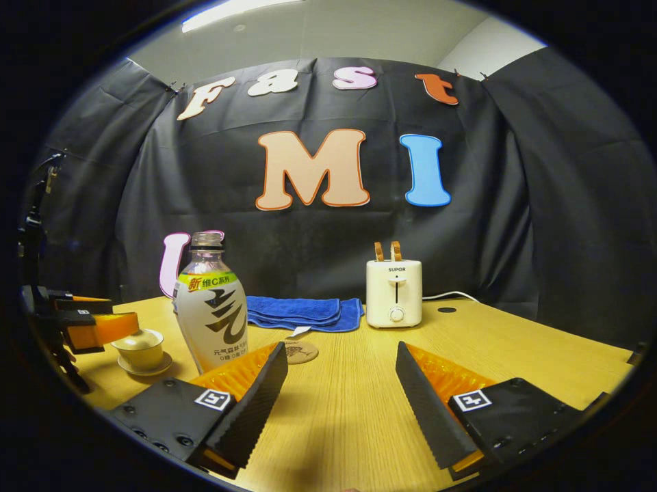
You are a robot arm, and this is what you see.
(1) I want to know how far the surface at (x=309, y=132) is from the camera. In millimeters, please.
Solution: It's 673 millimeters away.
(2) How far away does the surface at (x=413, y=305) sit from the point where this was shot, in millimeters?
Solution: 395 millimeters, roughly.
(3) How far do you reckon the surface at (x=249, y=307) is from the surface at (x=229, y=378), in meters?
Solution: It comes to 0.458 meters.
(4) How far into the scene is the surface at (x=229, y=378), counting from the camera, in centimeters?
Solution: About 8.9 centimeters.
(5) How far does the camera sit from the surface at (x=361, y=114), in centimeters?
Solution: It's about 64.3 centimeters away.
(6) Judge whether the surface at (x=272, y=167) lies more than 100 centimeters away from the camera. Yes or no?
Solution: no
